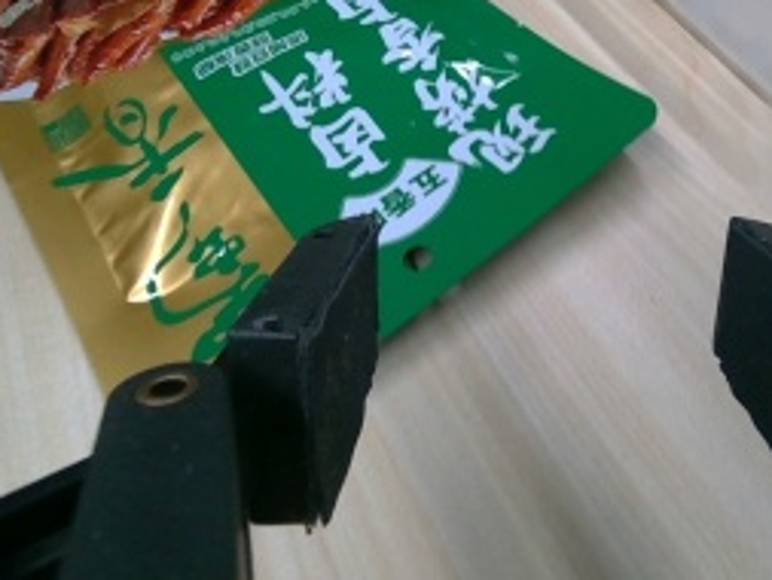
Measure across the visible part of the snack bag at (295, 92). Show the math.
Physical size ≈ 16.2 cm
Endpoints: (28, 222), (486, 0)
Apparent size = √((486 − 28)² + (222 − 0)²) = 509 px
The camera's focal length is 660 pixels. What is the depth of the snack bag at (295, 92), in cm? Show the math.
Distance = focal length × physical size ÷ apparent size = 660 × 16.2 ÷ 509 = 21.0 cm
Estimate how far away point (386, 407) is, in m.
0.166
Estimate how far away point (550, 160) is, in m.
0.192
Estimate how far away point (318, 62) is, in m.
0.219
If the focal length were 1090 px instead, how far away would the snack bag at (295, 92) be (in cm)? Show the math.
Distance = focal length × physical size ÷ apparent size = 1090 × 16.2 ÷ 509 = 34.7 cm
